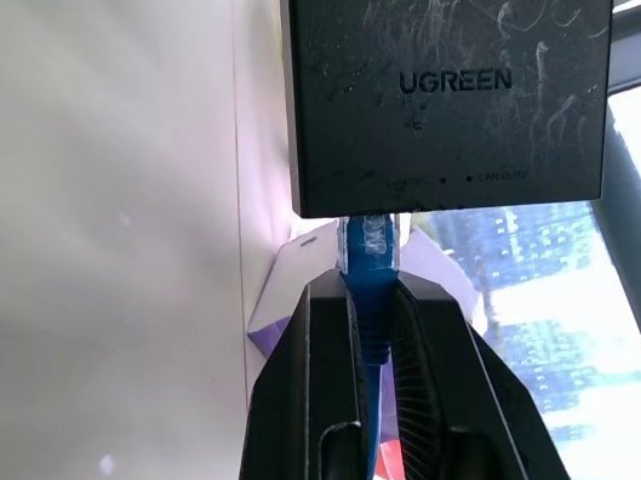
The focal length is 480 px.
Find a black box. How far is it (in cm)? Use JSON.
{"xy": [447, 86], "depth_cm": 7.1}
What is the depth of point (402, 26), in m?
0.07
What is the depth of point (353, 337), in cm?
7.1
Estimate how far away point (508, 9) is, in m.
0.07
